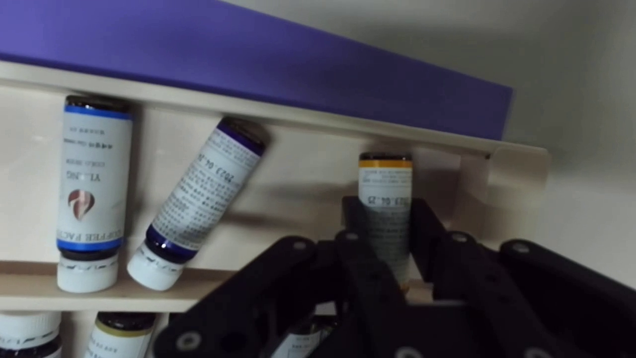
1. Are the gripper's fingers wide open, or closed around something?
closed around a small bottle
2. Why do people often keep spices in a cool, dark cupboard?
to keep their flavour longer
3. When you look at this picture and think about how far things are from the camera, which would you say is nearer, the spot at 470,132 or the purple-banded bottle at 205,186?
The purple-banded bottle at 205,186.
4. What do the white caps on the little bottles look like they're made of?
plastic
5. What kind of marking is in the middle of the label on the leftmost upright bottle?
a reddish-brown swirl-like logo
